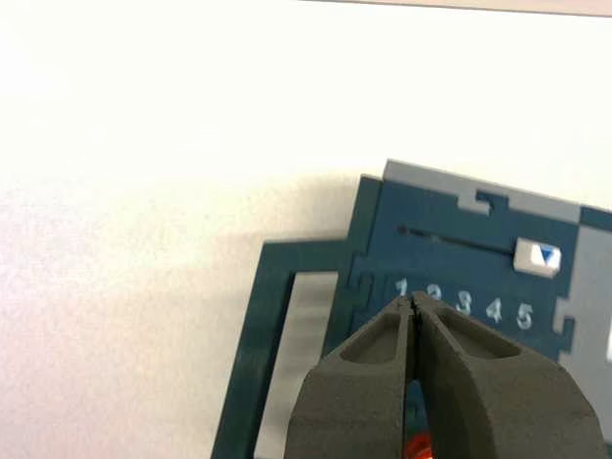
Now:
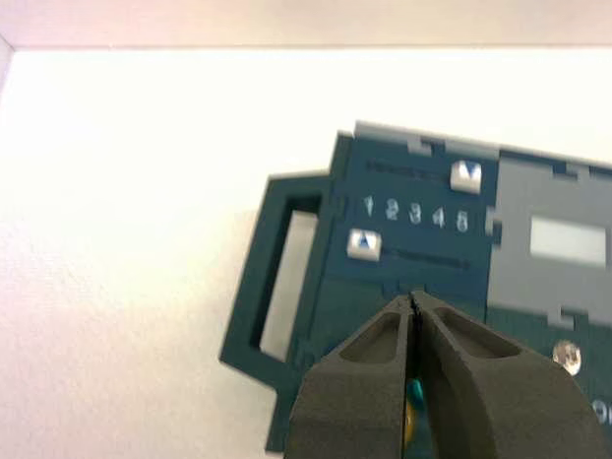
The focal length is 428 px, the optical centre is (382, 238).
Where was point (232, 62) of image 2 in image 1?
[208, 13]
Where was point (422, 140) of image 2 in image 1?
[478, 192]
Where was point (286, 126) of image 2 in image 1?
[282, 115]
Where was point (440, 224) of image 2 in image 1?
[495, 318]
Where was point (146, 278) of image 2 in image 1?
[105, 321]
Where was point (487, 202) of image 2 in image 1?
[559, 291]
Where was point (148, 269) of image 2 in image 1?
[107, 309]
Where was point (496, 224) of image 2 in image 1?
[567, 321]
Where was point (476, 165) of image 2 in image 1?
[550, 237]
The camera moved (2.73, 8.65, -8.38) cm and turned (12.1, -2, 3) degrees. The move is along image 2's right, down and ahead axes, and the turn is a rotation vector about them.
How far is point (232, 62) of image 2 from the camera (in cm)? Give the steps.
Same point in image 1: (208, 13)
Lens distortion: small
Without the rotation = (208, 13) rotated by (-12.1, 2, -3) degrees = (230, 128)
Disparity in y = 128 - 62 = 66 px
Pixels from centre = 128 - 238 = -110 px
Depth = (focal length * move down - pixels from centre * move ahead) / disparity = (428 * 8.65 - (-110) * (-8.38)) / 66 = (3702.2 - 921.8) / 66 = 2780.4 / 66 = 42.1 cm
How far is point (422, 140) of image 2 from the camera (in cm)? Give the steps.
Same point in image 1: (478, 192)
Lens distortion: small
Without the rotation = (478, 192) rotated by (-12.1, 2, -3) degrees = (494, 277)
Disparity in y = 277 - 140 = 137 px
Pixels from centre = 277 - 238 = 39 px
Depth = (focal length * move down - pixels from centre * move ahead) / disparity = (428 * 8.65 - 39 * (-8.38)) / 137 = (3702.2 - (-326.82)) / 137 = 4029.02 / 137 = 29.4 cm
